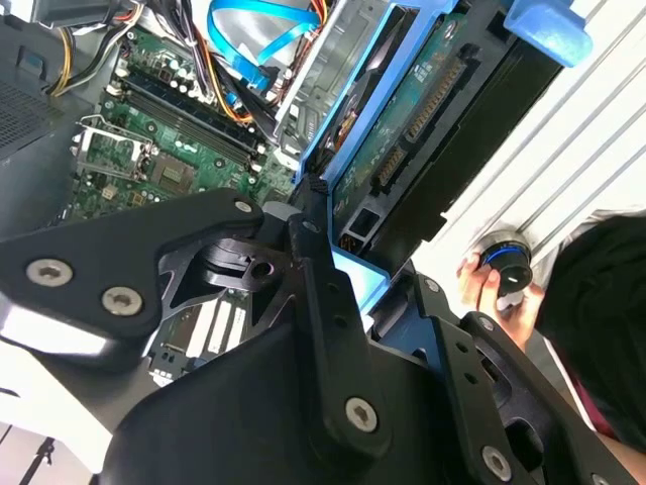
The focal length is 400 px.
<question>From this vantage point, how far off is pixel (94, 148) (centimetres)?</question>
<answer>About 40.8 cm.</answer>
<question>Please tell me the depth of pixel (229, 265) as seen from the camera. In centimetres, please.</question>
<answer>About 10.6 cm.</answer>
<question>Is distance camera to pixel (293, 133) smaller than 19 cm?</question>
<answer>No.</answer>
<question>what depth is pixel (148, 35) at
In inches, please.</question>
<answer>About 14.2 in.</answer>
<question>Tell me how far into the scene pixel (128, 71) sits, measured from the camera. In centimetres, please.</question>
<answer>About 36.3 cm.</answer>
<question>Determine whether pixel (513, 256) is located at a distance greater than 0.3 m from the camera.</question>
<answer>Yes.</answer>
